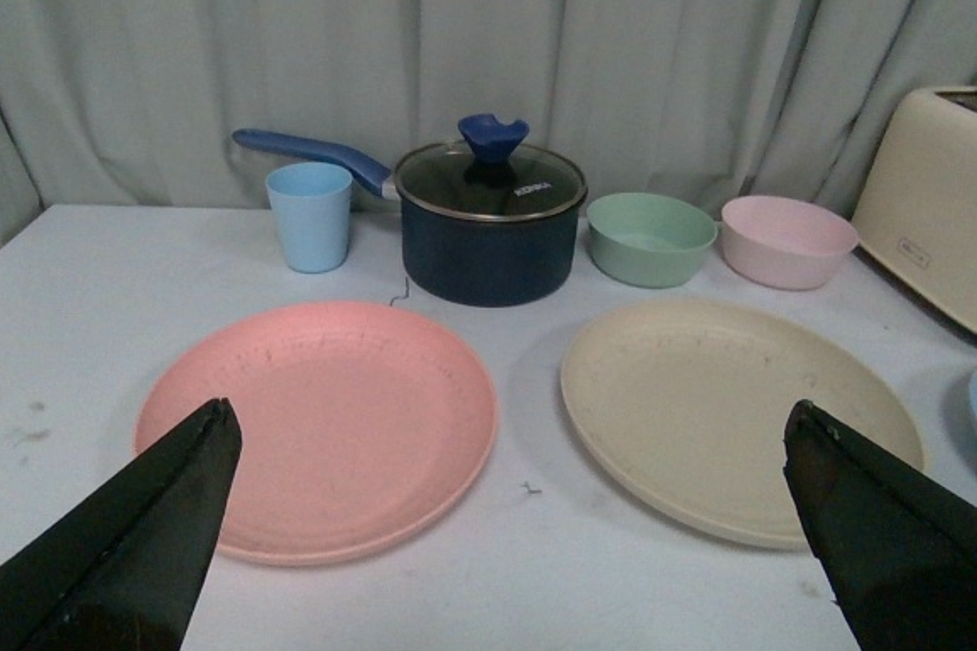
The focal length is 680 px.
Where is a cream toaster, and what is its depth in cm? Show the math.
Position in the image: (915, 218)
Edge pixels: (914, 92), (914, 289)
Size in the image = 289 − 92 = 197 px
Real size ≈ 18.1 cm
Depth = focal length × real size ÷ size in the image = 680 × 18.1 ÷ 197 = 62.5 cm
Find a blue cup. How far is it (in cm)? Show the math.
Position in the image: (306, 193)
Edge pixels: (309, 163), (309, 273)
Size in the image = 273 − 163 = 110 px
Real size ≈ 10.3 cm
Depth = focal length × real size ÷ size in the image = 680 × 10.3 ÷ 110 = 63.7 cm
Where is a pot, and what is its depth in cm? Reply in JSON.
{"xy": [531, 190], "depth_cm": 56.3}
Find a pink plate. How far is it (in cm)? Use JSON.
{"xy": [362, 401], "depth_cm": 47.1}
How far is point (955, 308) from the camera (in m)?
0.553
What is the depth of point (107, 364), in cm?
51.1
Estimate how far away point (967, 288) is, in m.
0.543
